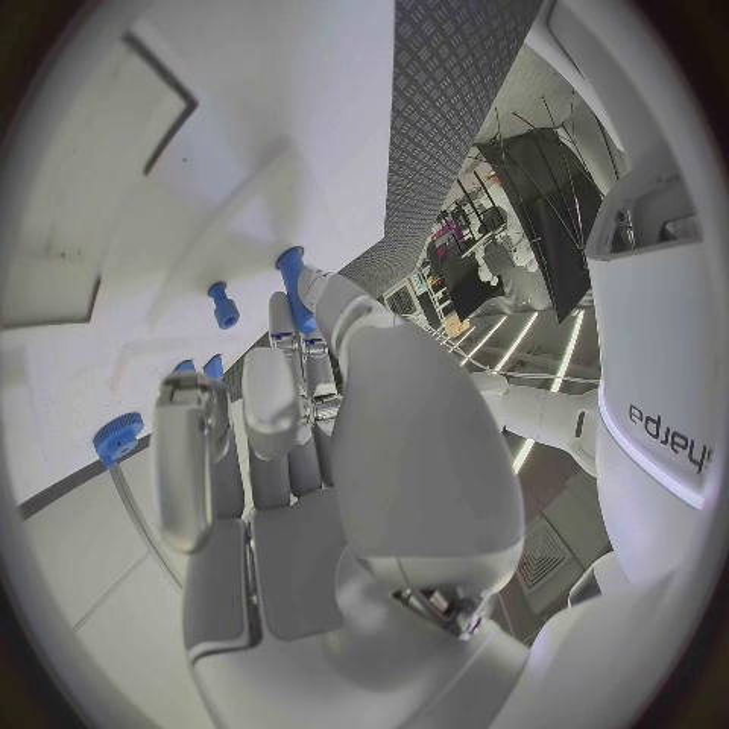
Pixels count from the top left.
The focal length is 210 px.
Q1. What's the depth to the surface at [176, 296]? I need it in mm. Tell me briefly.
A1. The range from the camera to the surface at [176, 296] is 82 mm.

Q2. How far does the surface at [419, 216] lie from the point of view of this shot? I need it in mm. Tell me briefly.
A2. From the viewpoint of this photo, the surface at [419, 216] is 230 mm away.

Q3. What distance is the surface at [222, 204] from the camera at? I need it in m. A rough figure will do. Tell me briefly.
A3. The surface at [222, 204] lies at roughly 0.06 m from the camera.

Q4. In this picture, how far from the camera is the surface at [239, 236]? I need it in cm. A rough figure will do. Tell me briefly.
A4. The depth of the surface at [239, 236] is 8 cm.

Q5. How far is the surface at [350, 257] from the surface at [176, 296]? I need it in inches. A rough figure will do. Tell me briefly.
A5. distance from the surface at [350, 257] to the surface at [176, 296] is roughly 7 in

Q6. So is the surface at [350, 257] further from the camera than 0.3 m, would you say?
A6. No.

